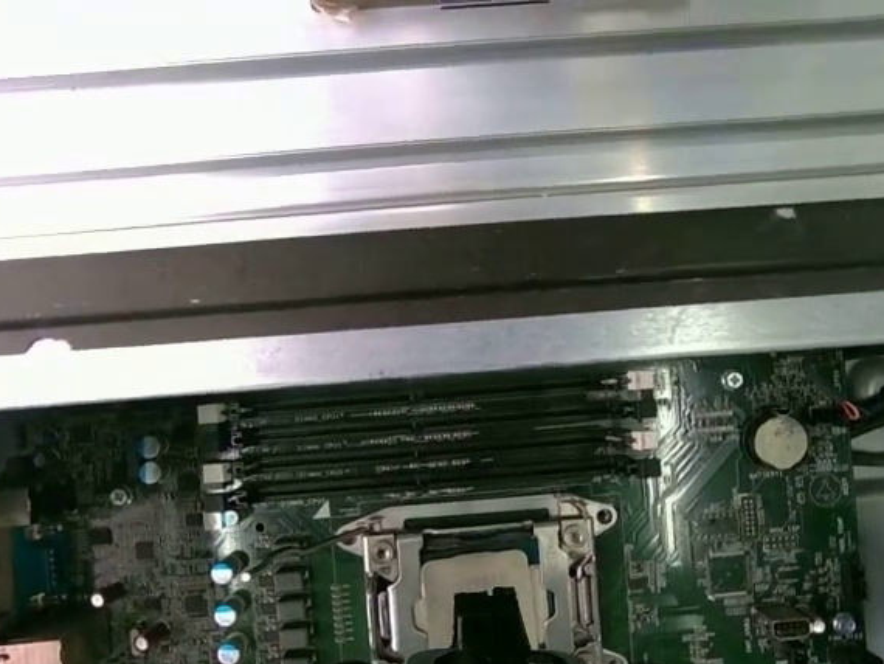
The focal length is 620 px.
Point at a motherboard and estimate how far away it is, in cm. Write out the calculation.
Location: (225, 542)
Opposite edges: (14, 555), (856, 542)
Apparent size = √((856 - 14)² + (555 - 542)²) = 842 px
True size ≈ 30.6 cm
Distance from the camera = focal length × true size / apparent size = 620 × 30.6 / 842 = 22.5 cm
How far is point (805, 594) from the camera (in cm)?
22.9
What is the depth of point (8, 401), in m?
0.077
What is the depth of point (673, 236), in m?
0.076
